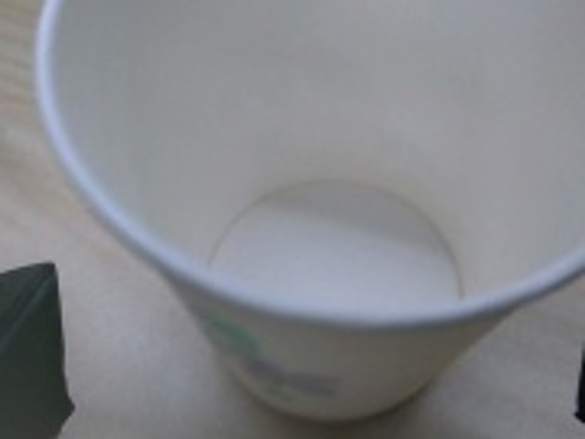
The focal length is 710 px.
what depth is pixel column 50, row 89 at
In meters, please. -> 0.077 m
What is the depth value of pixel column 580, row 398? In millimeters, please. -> 98 mm
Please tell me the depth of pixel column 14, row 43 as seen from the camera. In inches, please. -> 7.4 in
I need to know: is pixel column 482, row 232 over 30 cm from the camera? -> No
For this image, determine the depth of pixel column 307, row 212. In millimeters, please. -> 161 mm
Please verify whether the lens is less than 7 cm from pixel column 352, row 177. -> No
